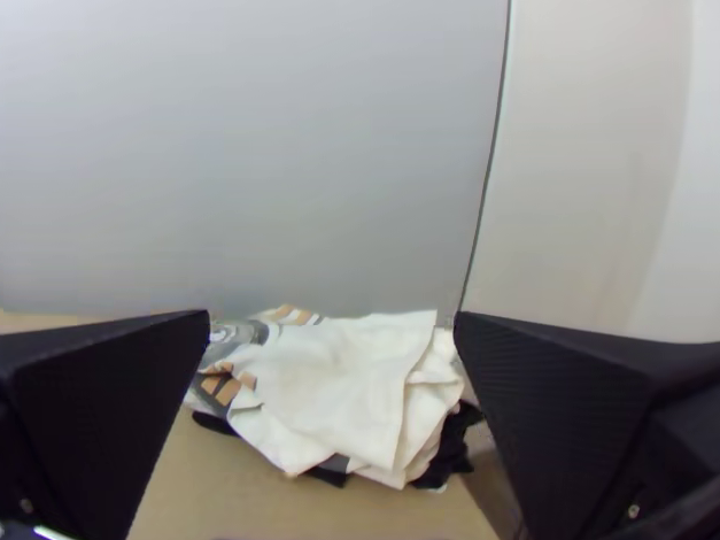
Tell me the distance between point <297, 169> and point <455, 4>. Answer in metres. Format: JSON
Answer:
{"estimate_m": 0.432}
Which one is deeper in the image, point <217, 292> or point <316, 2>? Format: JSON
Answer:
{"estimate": "point <217, 292>"}
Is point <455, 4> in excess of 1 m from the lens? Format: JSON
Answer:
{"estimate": false}
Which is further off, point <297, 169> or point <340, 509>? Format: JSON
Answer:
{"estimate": "point <297, 169>"}
